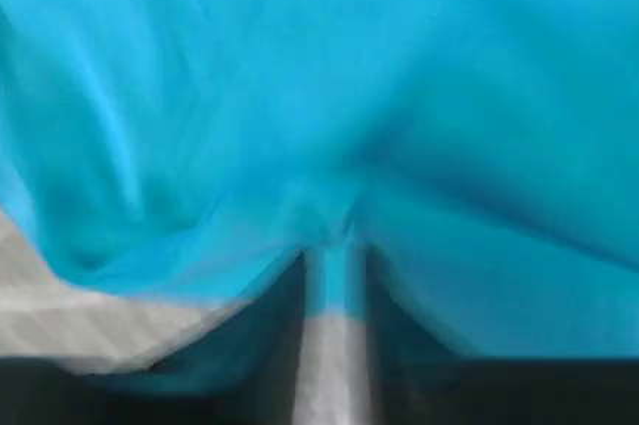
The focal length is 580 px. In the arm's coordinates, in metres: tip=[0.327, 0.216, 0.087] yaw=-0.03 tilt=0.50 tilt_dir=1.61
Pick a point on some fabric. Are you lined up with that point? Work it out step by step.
Fabric: at (514, 64)
Where the gripper would land: (348, 171)
Gap right in the picture ≈ 0.056 m
Gap up in the picture ≈ 0.038 m
Picture right, in the arm's axes = (cos(yaw), sin(yaw)) = (cos(-0.03), sin(-0.03)) = (1.000, -0.030)
Picture up, in the arm's axes = (-sin(yaw), cos(yaw)) = (0.030, 1.000)
Move = gap right × picture right + gap up × picture up = 0.056 × (1.000, -0.030) + 0.038 × (0.030, 1.000) = (0.057, 0.036) m
Target = tip + move = (0.327, 0.216) + (0.057, 0.036) = (0.384, 0.252) m
Distance to move = √(0.057² + 0.036²) = 0.067 m
Lined up (within 0.02 m)? 0.067 ≥ 0.02, so no
